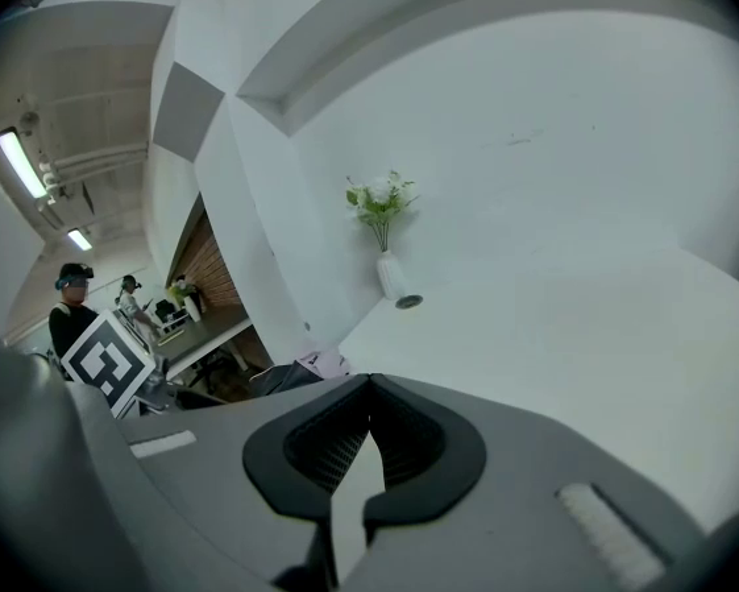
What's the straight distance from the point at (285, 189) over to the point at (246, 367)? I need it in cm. Somewhere around 209.0 cm.
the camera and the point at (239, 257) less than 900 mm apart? Yep.
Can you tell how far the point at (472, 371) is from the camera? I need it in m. The camera is 0.231 m from the point at (472, 371).
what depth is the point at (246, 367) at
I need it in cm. It's roughly 192.6 cm from the lens.
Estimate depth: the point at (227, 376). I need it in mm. Depth: 1901 mm.
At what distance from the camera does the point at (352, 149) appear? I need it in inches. About 17.3 in from the camera.
